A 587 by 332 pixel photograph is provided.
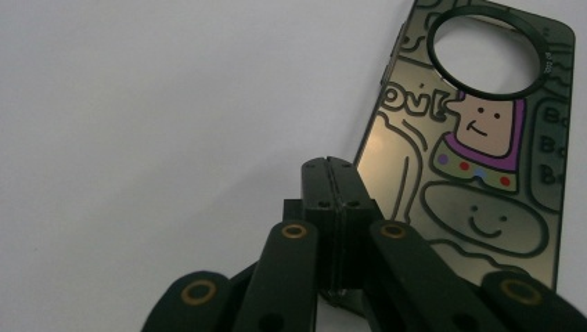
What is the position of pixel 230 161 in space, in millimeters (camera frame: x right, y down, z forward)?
(-26, -2, 129)

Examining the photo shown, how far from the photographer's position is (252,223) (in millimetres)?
119

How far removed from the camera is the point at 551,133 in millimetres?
125

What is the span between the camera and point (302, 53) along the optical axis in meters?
0.15

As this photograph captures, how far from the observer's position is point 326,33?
0.16 metres

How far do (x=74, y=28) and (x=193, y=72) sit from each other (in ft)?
0.24

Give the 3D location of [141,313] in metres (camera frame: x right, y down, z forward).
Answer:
(-0.054, 0.053, 0.106)

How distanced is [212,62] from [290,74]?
39mm

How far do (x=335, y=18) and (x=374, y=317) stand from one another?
0.15 meters

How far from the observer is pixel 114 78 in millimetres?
145

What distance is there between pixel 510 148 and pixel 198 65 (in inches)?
5.70

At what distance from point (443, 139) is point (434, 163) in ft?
0.04

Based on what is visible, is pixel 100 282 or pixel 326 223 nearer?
pixel 326 223

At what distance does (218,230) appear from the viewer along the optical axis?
117 millimetres

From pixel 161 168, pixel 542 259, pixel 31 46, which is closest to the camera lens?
pixel 542 259

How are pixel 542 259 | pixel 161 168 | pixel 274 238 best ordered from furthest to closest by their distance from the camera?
1. pixel 161 168
2. pixel 542 259
3. pixel 274 238

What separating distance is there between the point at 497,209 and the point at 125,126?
0.16m

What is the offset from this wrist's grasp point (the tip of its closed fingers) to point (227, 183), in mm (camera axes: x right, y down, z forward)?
(-38, 1, 12)

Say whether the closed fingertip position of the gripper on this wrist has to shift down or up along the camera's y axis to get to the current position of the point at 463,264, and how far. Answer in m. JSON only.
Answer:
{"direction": "down", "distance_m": 0.025}

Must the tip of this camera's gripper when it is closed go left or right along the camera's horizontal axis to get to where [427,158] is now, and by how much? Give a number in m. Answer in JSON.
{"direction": "right", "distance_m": 0.043}

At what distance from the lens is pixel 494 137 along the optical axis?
0.12 metres

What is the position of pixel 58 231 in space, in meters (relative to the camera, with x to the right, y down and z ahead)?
(-0.092, 0.026, 0.117)

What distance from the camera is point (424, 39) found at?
0.467 ft

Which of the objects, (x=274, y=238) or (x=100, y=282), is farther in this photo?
(x=100, y=282)

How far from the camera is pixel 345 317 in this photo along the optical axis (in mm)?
92

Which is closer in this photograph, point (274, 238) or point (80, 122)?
point (274, 238)

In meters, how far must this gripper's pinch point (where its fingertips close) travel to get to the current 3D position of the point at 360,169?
0.02
